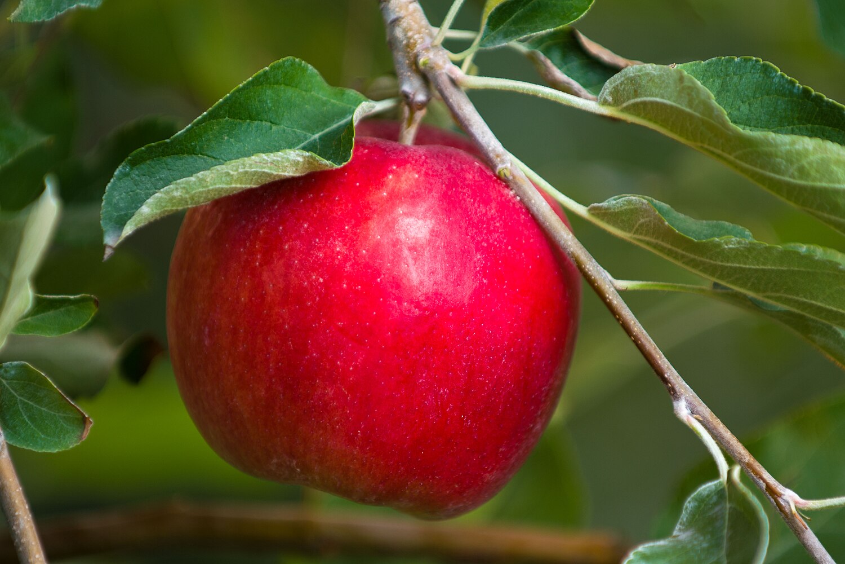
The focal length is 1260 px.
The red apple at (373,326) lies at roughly 232 mm from the camera.
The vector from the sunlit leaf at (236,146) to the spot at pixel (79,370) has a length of 95 mm.
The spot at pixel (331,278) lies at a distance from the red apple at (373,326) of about 12 mm.
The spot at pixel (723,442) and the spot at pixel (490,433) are 44 mm apart.
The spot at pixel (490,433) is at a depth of 246 mm.
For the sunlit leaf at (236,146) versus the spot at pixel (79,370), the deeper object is the spot at pixel (79,370).
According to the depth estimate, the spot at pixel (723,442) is 234 mm from the camera.
